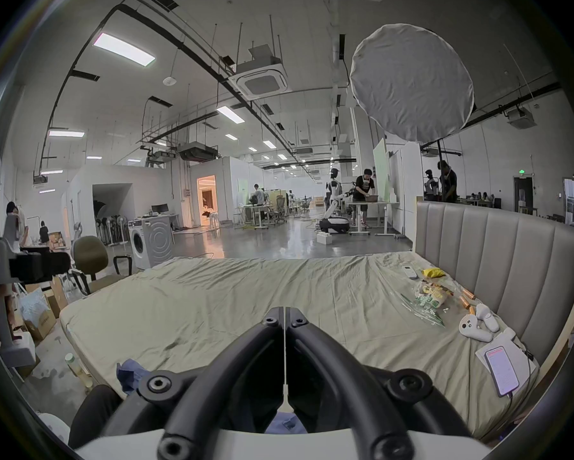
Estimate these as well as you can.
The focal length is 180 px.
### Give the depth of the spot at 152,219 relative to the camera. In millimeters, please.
From the viewpoint of this photo, the spot at 152,219 is 2204mm away.

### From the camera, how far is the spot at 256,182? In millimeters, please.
The distance from the camera to the spot at 256,182 is 6568mm.

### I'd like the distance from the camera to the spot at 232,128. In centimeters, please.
Relative to the camera, the spot at 232,128 sits at a depth of 582.1cm.

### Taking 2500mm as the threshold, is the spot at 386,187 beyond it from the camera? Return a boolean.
True

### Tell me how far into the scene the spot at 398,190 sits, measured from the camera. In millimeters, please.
The distance from the camera to the spot at 398,190 is 3167mm.

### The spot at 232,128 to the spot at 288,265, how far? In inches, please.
The direct distance between the spot at 232,128 and the spot at 288,265 works out to 256.1in.

